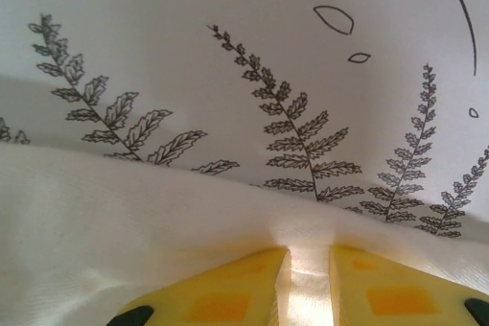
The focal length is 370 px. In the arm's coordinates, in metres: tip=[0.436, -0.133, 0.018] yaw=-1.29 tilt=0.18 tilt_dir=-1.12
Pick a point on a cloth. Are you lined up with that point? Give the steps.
Cloth: pixel (92, 232)
Where the gripper would land: (308, 261)
Gap right in the picture ≈ -0.047 m
Gap up in the picture ≈ 0.019 m
Picture right, in the arm's axes = (cos(yaw), sin(yaw)) = (cos(-1.29), sin(-1.29)) = (0.277, -0.961)
Picture up, in the arm's axes = (-sin(yaw), cos(yaw)) = (0.961, 0.277)
Move = gap right * picture right + gap up * picture up = -0.047 * (0.277, -0.961) + 0.019 * (0.961, 0.277) = (0.005, 0.050) m
Goal = tip + move = (0.436, -0.133) + (0.005, 0.050) = (0.441, -0.083) m
Distance to move = sqrt(0.005^2 + 0.050^2) = 0.050 m
Lined up (within 0.02 m)? 0.050 >= 0.02, so no
